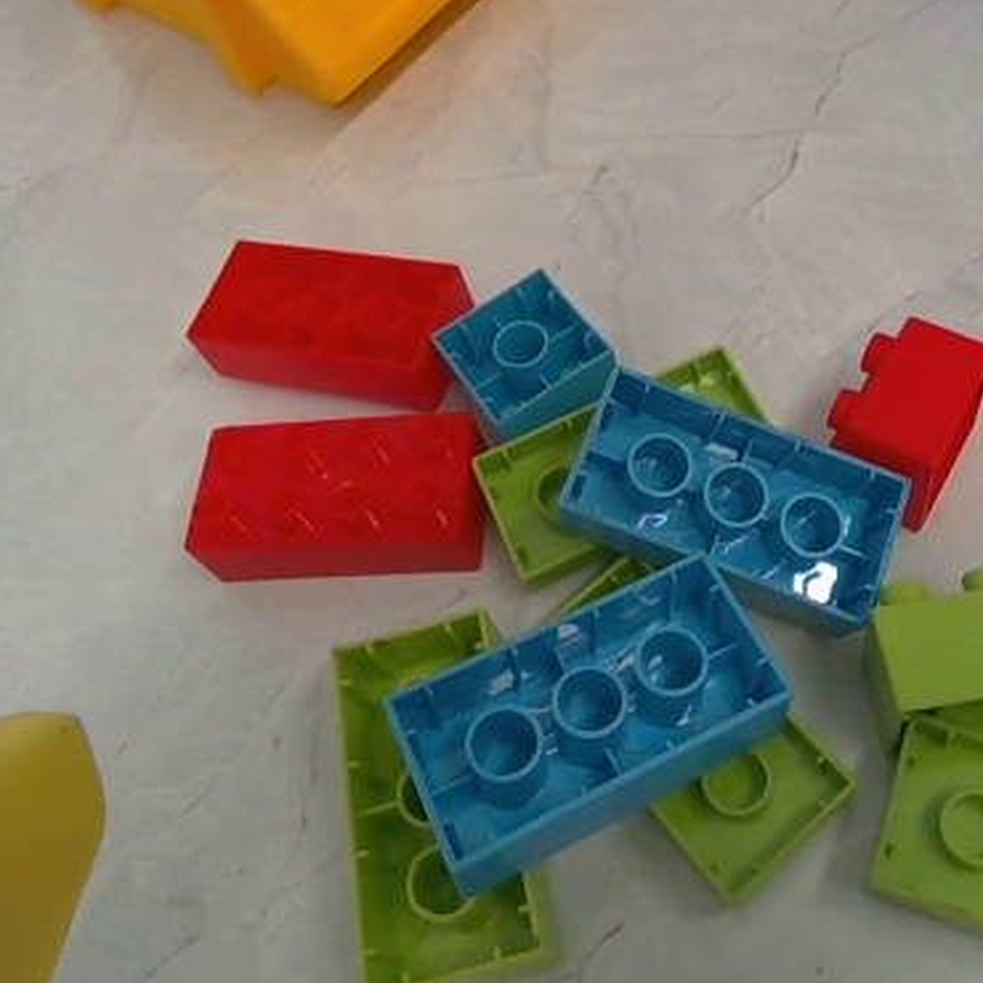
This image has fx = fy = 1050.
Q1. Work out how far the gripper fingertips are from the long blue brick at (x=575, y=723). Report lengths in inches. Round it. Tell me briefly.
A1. Roughly 4 in.

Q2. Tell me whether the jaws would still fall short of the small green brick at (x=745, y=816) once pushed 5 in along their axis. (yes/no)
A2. no

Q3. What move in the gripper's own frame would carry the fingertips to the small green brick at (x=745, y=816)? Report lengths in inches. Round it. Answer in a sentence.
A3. Shift 1 in right, 3 in down and 3 in forward.

